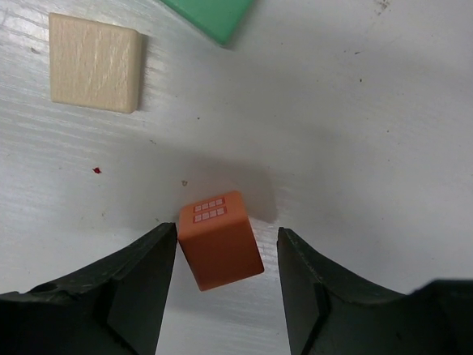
Q1. If the gripper moved sideways into the beige block at (94, 54), which side of the gripper, right or left, would trail behind the contact, as the camera sees it?
A1. right

Q2. If you swept your eyes up from the bottom edge of the picture, which of the beige block at (94, 54) or the orange block at (216, 239) would you come to first?
A2. the orange block

Q3. If the aim is to nudge the orange block at (216, 239) so it ends up nearer the beige block at (94, 54), should the gripper contact the orange block at (216, 239) on its right or left side from the camera's perspective?
A3. right

